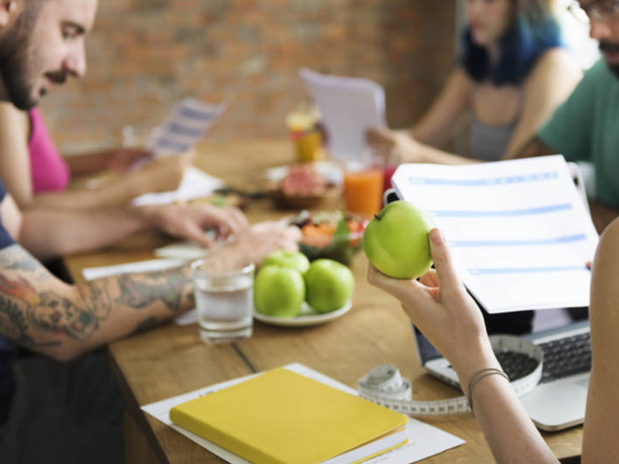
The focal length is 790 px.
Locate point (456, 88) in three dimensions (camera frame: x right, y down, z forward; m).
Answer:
(0.60, -0.58, 3.17)

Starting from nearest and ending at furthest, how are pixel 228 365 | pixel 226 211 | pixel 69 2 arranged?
pixel 228 365 < pixel 69 2 < pixel 226 211

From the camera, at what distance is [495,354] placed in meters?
1.11

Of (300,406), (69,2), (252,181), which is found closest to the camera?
(300,406)

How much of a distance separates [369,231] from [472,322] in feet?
0.56

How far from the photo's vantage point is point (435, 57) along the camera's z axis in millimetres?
5468

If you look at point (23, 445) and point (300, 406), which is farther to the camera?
point (23, 445)

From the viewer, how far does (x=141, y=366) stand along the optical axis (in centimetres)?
121

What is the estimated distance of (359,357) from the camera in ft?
3.92

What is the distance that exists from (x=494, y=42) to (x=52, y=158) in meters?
1.57

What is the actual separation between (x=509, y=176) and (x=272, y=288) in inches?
16.8

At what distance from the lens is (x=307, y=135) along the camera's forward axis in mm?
2834

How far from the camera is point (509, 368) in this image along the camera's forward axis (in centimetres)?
106

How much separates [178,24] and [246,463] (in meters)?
4.46

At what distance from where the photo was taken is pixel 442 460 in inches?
34.9

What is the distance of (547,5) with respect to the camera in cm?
270

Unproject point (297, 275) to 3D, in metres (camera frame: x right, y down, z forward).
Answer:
(-0.02, 0.07, 1.33)

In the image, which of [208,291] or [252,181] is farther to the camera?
[252,181]

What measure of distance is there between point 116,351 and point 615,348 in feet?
2.76

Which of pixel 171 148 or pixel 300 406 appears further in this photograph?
pixel 171 148

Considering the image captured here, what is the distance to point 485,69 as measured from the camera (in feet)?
9.79

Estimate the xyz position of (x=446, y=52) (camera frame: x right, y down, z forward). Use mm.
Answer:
(940, -1232, 5360)

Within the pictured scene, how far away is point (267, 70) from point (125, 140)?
2488mm
